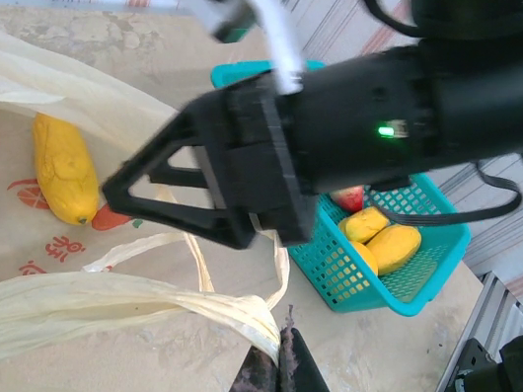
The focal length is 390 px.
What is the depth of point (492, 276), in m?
0.72
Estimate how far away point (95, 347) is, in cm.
31.3
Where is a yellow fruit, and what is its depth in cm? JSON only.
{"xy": [65, 172], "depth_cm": 34.0}
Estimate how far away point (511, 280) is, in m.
0.72
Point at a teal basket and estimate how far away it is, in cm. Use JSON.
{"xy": [333, 266], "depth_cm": 41.8}
